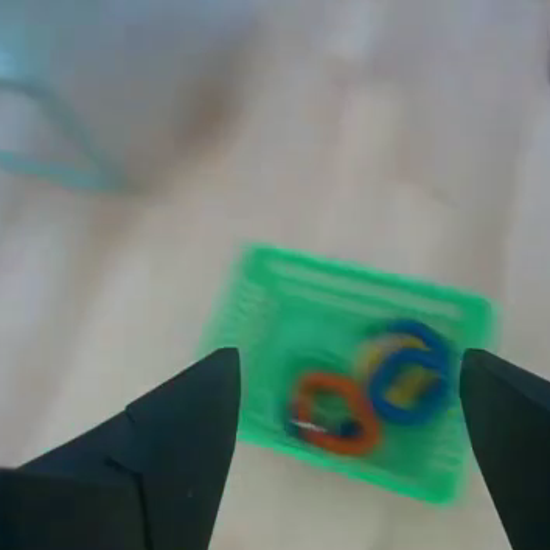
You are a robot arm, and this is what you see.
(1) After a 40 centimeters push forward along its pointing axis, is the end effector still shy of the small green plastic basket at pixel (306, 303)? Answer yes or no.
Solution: no
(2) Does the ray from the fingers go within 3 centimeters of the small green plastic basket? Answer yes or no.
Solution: no
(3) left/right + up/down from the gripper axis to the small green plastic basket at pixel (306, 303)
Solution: left by 0.8 centimeters / down by 7.7 centimeters
